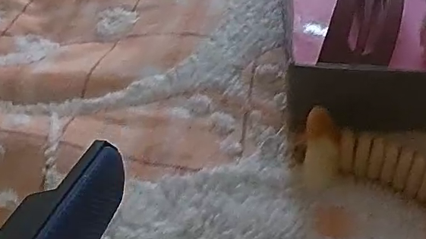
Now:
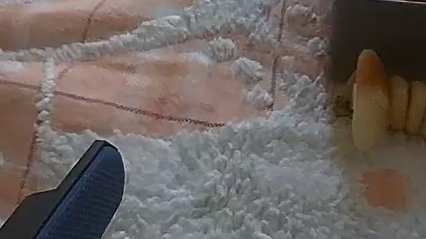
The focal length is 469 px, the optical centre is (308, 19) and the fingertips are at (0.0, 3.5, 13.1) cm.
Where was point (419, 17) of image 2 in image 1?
[364, 79]
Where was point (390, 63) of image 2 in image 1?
[341, 117]
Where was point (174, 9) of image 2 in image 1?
[159, 70]
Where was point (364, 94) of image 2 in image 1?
[315, 145]
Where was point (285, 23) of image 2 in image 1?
[255, 81]
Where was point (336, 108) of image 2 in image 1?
[295, 154]
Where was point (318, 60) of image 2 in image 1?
[282, 113]
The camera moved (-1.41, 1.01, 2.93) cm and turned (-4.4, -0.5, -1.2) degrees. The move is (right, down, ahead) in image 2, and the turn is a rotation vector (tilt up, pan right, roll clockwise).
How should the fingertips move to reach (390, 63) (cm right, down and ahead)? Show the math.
Same point in image 1: (341, 117)
Lens distortion: small
With the camera's turn undone = (341, 117) rotated by (4.4, 0.5, 1.2) degrees = (343, 81)
Parallax in x = 343 - 390 = -47 px
Pixels from centre = 343 - 308 = 35 px
Depth = (focal length · move right - pixels from centre · move ahead) / parallax = (469 · (-1.41) - 35 · 2.93) / (-47) = (-661.29 - 102.55) / (-47) = -763.84 / (-47) = 16.3 cm
Right of the camera = (x - centre x) · depth / focal length = (390 - 308) · 16.3 / 469 = 2.8 cm
Down from the camera = (y - centre y) · depth / focal length = (63 - 19) · 16.3 / 469 = 1.5 cm
From the fingertips = (right, down, depth) - fingertips = (2.8, 1.5, 16.3) - (0.0, 3.5, 13.1) = (2.8, -2.0, 3.2) cm
Between the fingers? no
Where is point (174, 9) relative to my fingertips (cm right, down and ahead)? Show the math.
Same point in image 1: (159, 70)
Lens distortion: too large to triangulate
Depth by eye ≈ 18.5 cm
Right of the camera ≈ -5.5 cm
Down from the camera ≈ -0.4 cm
From the fingertips = (right, down, depth) - fingertips = (-5.5, -0.4, 18.5) - (0.0, 3.5, 13.1) = (-5.5, -3.9, 5.4) cm
Between the fingers? no
